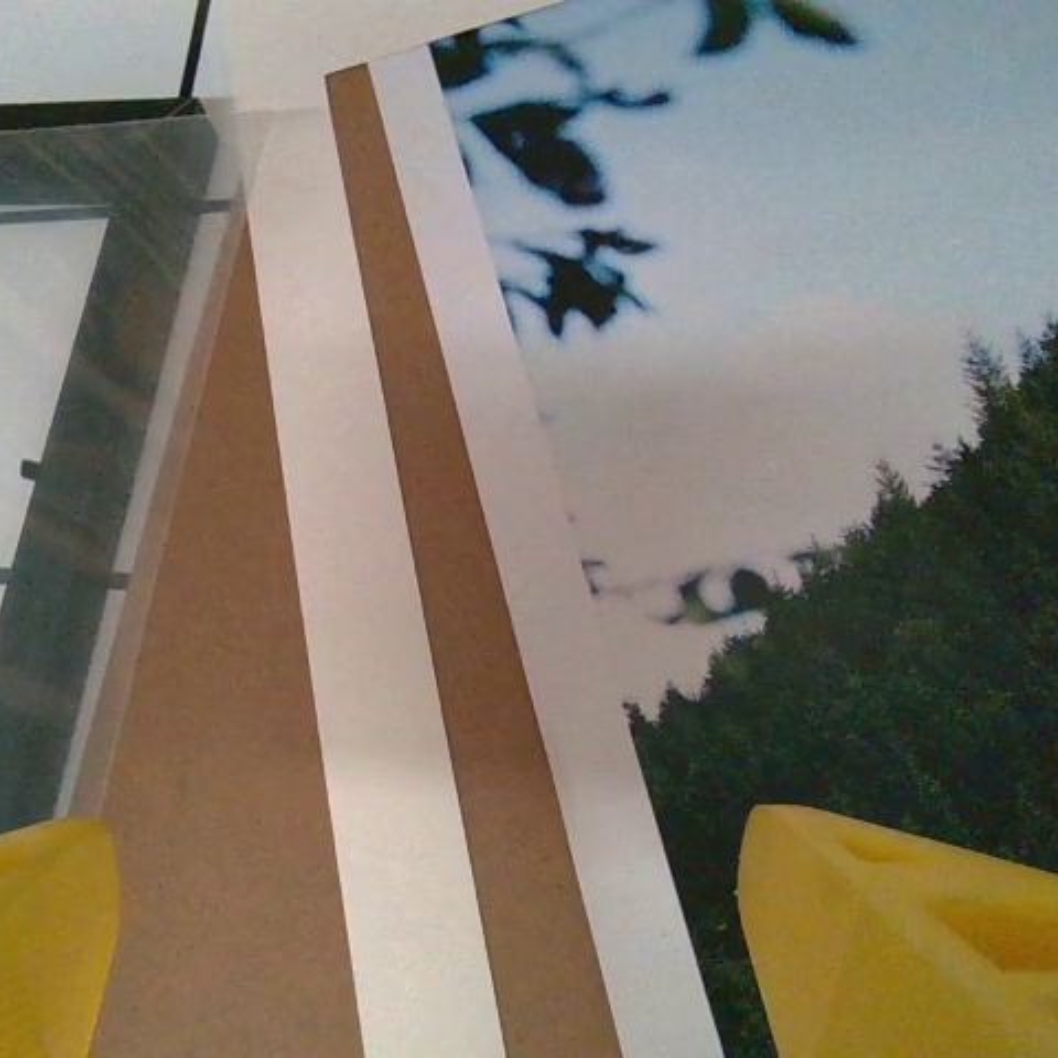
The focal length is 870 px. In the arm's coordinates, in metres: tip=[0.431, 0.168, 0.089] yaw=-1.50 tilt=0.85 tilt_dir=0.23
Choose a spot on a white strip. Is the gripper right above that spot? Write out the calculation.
White strip: pixel (622, 871)
Where the gripper would land: (493, 866)
Offset right in the picture: about 0.023 m
Offset up in the picture: about -0.002 m
Picture right, in the arm's axes = (cos(yaw), sin(yaw)) = (cos(-1.50), sin(-1.50)) = (0.071, -0.997)
Picture up, in the arm's axes = (-sin(yaw), cos(yaw)) = (0.997, 0.071)
Move = offset right * picture right + offset up * picture up = 0.023 * (0.071, -0.997) + (-0.002) * (0.997, 0.071) = (0.000, -0.023) m
New position = tip + move = (0.431, 0.168) + (0.000, -0.023) = (0.431, 0.145) m
Distance to move = sqrt(0.000^2 + (-0.023)^2) = 0.023 m
Lined up (within 0.02 m)? 0.023 >= 0.02, so no
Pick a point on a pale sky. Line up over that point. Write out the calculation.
Pale sky: pixel (873, 203)
Where the gripper would land: (493, 866)
Offset right in the picture: about 0.090 m
Offset up in the picture: about 0.133 m
Picture right, in the arm's axes = (cos(yaw), sin(yaw)) = (cos(-1.50), sin(-1.50)) = (0.071, -0.997)
Picture up, in the arm's axes = (-sin(yaw), cos(yaw)) = (0.997, 0.071)
Move = offset right * picture right + offset up * picture up = 0.090 * (0.071, -0.997) + 0.133 * (0.997, 0.071) = (0.139, -0.080) m
New position = tip + move = (0.431, 0.168) + (0.139, -0.080) = (0.570, 0.088) m
Distance to move = sqrt(0.139^2 + (-0.080)^2) = 0.160 m
Lined up to begin with (within 0.02 m)? 0.160 >= 0.02, so no
